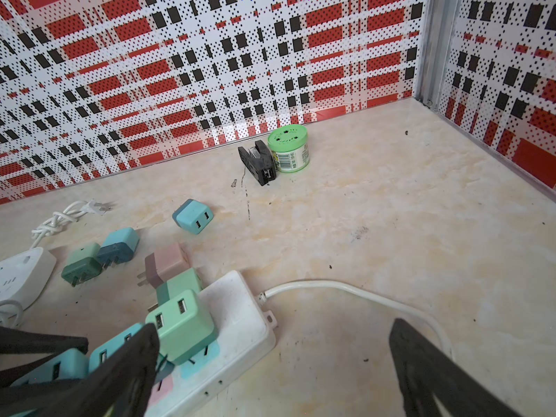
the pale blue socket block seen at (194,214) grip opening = 5 centimeters
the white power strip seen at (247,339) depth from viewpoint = 20 centimeters
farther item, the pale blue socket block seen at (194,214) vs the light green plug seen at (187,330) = the pale blue socket block
